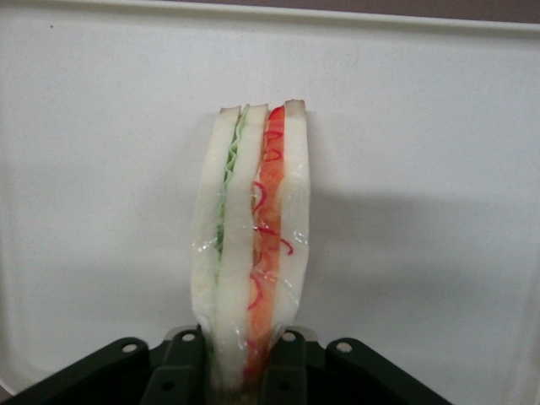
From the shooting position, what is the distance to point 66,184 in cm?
21.0

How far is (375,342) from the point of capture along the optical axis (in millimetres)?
224

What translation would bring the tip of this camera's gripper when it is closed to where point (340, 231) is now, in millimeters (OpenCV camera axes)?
(56, -37, 45)

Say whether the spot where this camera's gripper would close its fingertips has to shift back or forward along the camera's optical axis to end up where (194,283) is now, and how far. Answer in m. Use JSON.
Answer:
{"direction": "back", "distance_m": 0.037}

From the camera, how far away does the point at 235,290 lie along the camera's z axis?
0.400 ft

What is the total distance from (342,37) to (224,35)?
0.067 meters

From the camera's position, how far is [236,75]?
192mm

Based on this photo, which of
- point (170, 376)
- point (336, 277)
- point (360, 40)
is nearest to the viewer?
point (170, 376)

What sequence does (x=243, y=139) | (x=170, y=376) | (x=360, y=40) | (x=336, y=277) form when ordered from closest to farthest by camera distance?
1. (x=170, y=376)
2. (x=243, y=139)
3. (x=360, y=40)
4. (x=336, y=277)

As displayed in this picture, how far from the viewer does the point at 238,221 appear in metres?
0.136

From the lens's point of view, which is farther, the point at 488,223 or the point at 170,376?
the point at 488,223

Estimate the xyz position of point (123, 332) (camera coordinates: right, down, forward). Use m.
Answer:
(-0.106, 0.089, 0.231)

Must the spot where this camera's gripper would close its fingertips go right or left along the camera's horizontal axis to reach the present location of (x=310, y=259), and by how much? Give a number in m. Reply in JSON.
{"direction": "right", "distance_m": 0.037}

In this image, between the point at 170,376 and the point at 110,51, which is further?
the point at 110,51

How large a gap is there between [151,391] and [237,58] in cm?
17.1

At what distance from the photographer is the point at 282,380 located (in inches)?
3.49

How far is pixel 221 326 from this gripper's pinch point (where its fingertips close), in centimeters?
4.8

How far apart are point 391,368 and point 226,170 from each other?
0.334 feet

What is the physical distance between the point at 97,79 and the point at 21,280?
14.8 cm

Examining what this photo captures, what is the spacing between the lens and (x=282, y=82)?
0.192m

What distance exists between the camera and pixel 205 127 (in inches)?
7.83

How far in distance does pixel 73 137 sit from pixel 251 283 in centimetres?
15.9

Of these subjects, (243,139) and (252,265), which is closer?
(252,265)

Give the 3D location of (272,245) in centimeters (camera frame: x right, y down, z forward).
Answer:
(0.0, 1.6, 13.2)

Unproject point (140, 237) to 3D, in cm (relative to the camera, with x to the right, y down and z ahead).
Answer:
(-8.7, 2.0, 21.6)

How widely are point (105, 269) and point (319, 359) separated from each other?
0.559 feet

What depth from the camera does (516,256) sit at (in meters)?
0.207
